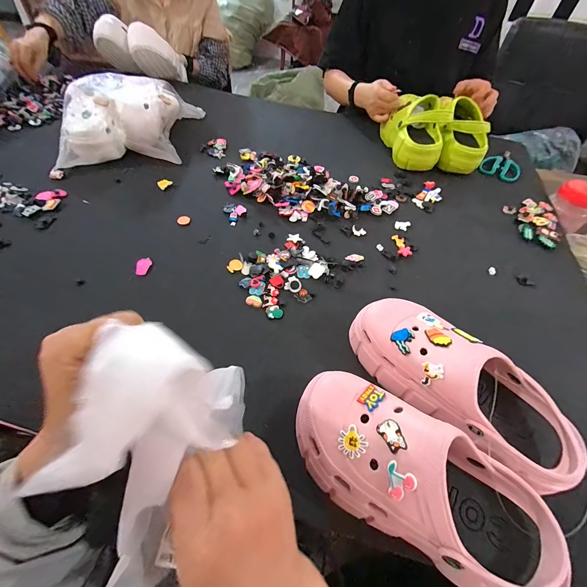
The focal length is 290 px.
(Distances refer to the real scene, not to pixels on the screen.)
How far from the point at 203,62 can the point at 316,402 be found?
1.308 metres

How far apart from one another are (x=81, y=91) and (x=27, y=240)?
34.0 centimetres

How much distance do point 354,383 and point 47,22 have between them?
4.125ft

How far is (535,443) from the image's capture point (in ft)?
0.961

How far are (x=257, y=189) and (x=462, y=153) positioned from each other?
482 mm

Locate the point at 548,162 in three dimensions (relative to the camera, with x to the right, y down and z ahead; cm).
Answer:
(107.7, -55.3, 120.3)

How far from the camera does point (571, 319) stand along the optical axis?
0.455 m

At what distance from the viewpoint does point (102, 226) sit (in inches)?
21.39

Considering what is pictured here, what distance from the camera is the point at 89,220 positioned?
0.555m

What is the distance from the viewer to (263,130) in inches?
29.01

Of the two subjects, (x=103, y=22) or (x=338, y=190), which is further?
(x=103, y=22)

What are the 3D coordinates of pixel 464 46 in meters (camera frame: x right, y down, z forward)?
(0.475, -0.688, 0.794)

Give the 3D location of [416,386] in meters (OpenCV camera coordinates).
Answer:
(0.141, 0.107, 0.328)

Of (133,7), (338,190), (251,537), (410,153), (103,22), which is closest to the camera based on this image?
(251,537)

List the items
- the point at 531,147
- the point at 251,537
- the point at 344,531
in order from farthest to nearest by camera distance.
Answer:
the point at 531,147
the point at 344,531
the point at 251,537

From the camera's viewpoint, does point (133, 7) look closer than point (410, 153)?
No

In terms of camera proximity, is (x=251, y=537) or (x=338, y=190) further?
(x=338, y=190)

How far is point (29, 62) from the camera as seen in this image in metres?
0.746

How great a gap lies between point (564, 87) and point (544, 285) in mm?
1282

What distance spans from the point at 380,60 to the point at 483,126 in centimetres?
39.2

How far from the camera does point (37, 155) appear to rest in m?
0.764

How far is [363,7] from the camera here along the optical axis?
2.490 feet

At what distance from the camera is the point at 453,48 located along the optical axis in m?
0.790
